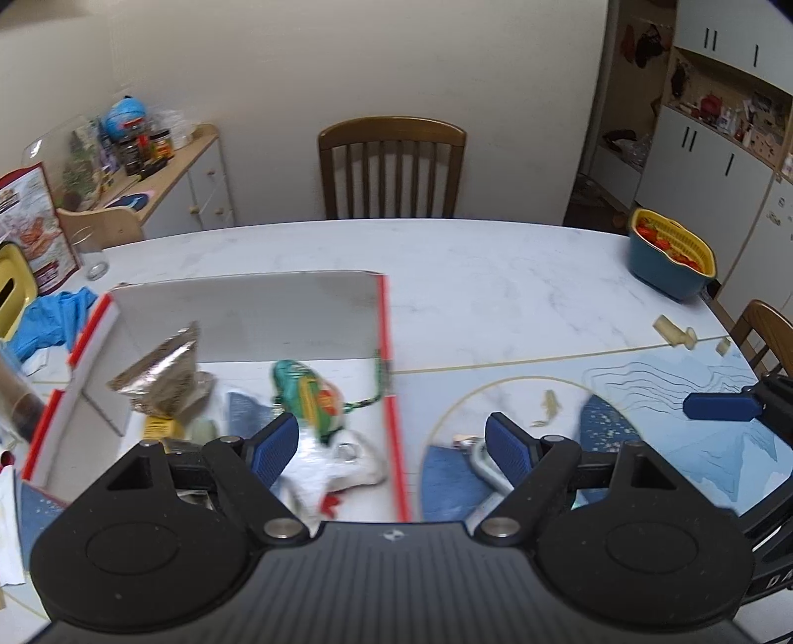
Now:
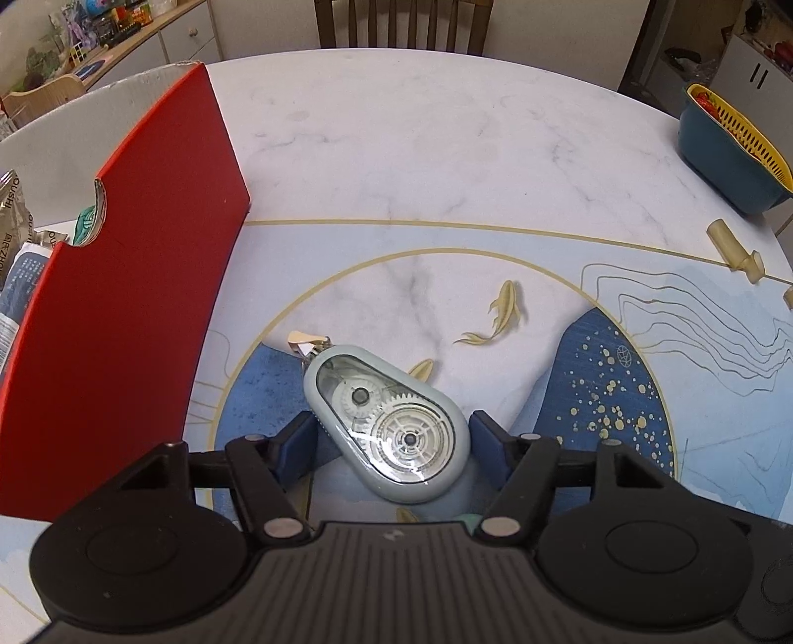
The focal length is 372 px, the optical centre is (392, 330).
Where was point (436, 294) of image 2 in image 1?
[514, 404]
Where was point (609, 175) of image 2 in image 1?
[587, 307]
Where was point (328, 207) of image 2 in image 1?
[438, 360]
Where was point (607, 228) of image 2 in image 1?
[591, 345]
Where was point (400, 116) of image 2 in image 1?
[455, 287]
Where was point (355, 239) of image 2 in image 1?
[462, 379]
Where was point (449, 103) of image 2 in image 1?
[481, 272]
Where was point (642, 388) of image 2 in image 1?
[627, 430]
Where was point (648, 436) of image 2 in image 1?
hidden
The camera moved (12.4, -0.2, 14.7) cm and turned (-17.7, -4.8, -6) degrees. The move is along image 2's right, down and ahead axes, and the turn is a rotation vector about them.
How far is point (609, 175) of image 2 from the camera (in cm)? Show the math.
Same point in image 1: (587, 307)
Lens distortion: too large to triangulate
Estimated depth: about 25.9 cm
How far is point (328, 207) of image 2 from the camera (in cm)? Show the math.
Same point in image 1: (438, 360)
Lens distortion: small
Corrected for the turn = (438, 360) rotated by (17.7, 4.8, 6) degrees = (474, 250)
Shift in x = 474 - 328 = 146 px
Pixels from centre = 474 - 392 = 82 px
Depth = (focal length * move right - pixels from centre * move ahead) / shift = (372 * 12.4 - 82 * 14.7) / 146 = (4612.8 - 1205.4) / 146 = 3407.4 / 146 = 23.3 cm
